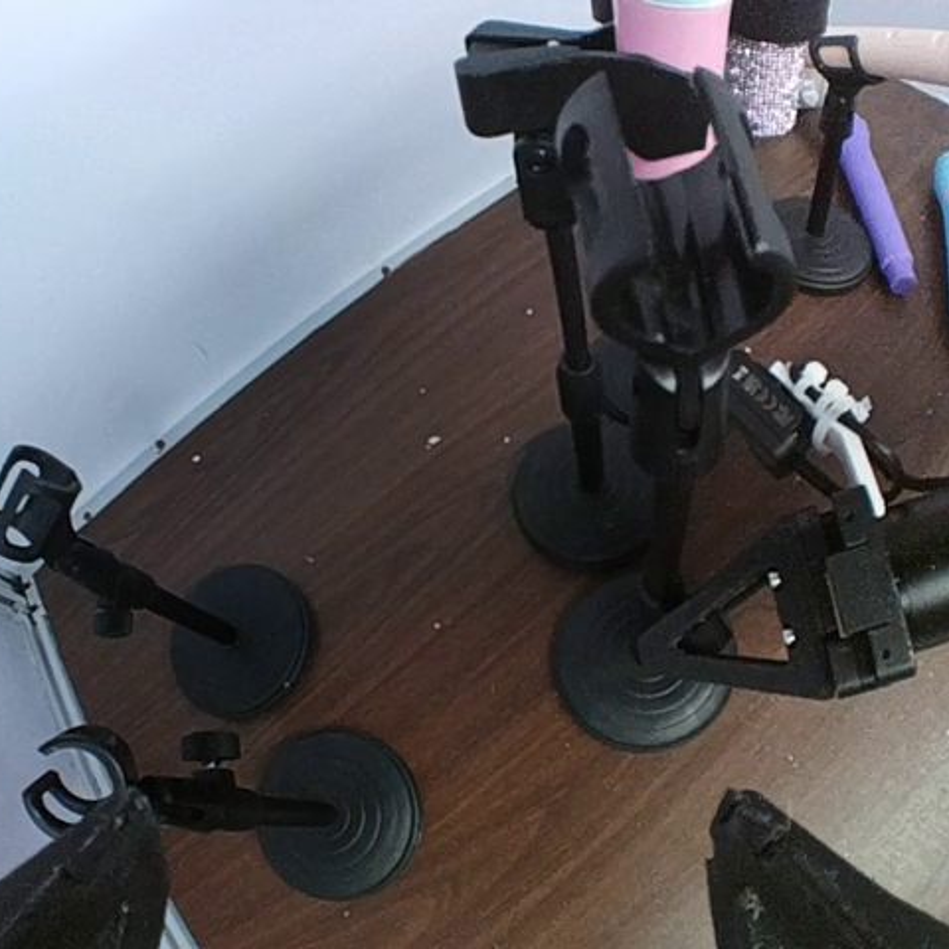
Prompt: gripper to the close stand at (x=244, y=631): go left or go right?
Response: To line up with the close stand at (x=244, y=631), the gripper must shift left.

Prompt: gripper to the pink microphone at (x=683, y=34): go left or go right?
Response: To line up with the pink microphone at (x=683, y=34), the gripper must shift right.

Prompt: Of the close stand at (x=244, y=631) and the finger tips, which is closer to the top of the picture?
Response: The close stand at (x=244, y=631) is nearer the top of the picture than the finger tips.

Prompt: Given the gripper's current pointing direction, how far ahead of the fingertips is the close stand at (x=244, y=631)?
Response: The axial distance from the jaws to the close stand at (x=244, y=631) is 0.304 m.

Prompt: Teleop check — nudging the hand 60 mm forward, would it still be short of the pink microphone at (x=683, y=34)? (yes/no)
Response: Yes

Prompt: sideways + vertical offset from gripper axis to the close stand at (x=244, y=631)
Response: The in-plane displacement from the gripper axis to the close stand at (x=244, y=631) amounts to 0.135 m to the left and 0.185 m down.

